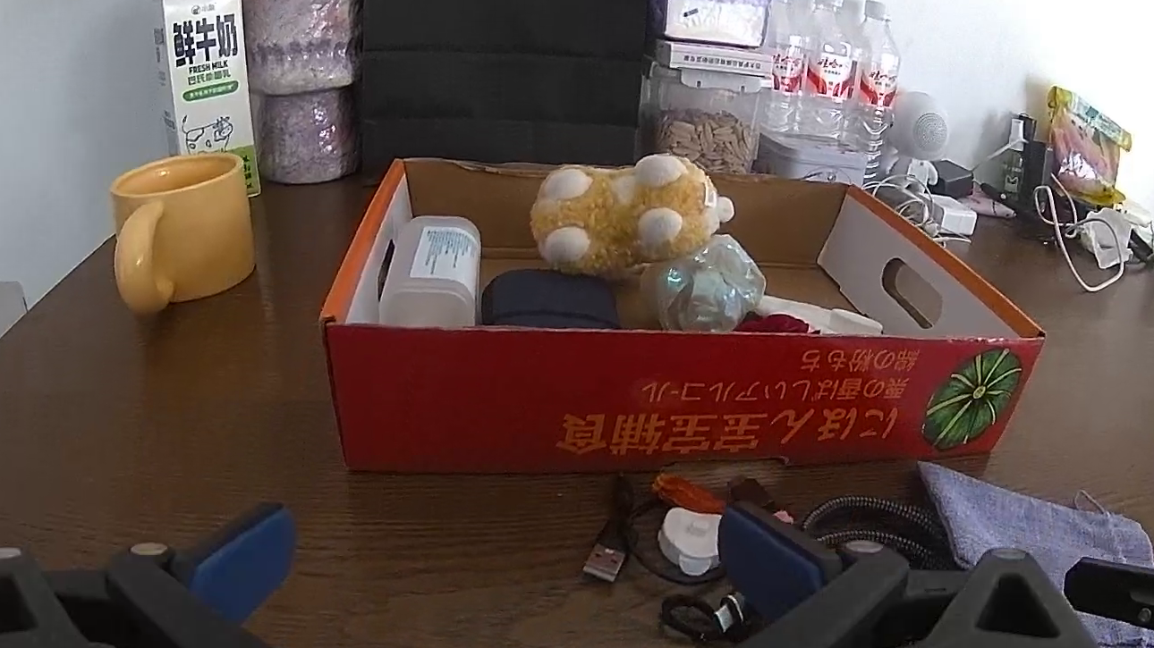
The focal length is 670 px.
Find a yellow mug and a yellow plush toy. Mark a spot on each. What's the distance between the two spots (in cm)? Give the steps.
Yellow mug: pixel (180, 213), depth ≈ 36.7 cm
Yellow plush toy: pixel (598, 221), depth ≈ 34.2 cm
Offset across the image ≈ 24.6 cm
Depth offset = 36.7 - 34.2 = 2.5 cm
Straight-line distance = sqrt(offset across the image^2 + depth offset^2) = sqrt(24.6^2 + 2.5^2) = 24.7 cm
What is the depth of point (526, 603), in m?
0.215
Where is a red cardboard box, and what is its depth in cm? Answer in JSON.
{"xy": [423, 398], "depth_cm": 24.6}
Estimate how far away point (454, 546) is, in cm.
23.7
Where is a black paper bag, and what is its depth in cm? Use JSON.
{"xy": [503, 15], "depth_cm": 54.1}
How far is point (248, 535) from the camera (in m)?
0.112
